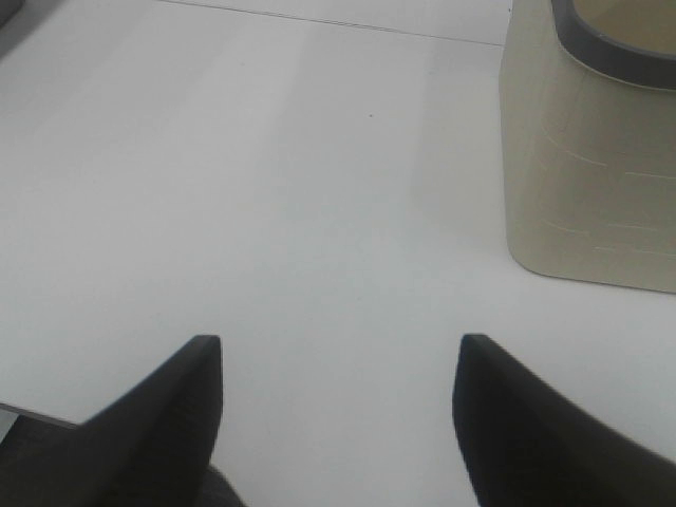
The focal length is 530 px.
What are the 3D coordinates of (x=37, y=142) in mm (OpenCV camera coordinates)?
(-305, -95, 541)

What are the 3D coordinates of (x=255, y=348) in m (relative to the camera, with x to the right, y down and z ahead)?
(-0.062, 0.085, 0.397)

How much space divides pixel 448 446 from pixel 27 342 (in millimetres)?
312

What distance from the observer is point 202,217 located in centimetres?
48.0

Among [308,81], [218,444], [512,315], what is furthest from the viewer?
[308,81]

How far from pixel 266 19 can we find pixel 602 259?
1.690ft

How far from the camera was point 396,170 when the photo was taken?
1.714 ft

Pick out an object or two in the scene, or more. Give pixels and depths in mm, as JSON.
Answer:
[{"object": "beige bin", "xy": [592, 158], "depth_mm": 336}]

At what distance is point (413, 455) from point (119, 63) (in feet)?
1.78

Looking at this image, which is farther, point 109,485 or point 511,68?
point 511,68

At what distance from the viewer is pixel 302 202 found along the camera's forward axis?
1.617ft

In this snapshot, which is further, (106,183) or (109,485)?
(106,183)

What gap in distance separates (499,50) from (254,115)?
0.32 meters

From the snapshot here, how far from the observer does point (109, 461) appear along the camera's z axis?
70 millimetres

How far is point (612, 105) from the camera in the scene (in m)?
0.30

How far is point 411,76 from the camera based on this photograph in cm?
62.4

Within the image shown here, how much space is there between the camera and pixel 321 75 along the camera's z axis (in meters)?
0.62

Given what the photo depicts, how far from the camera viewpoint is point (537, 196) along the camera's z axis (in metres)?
0.39
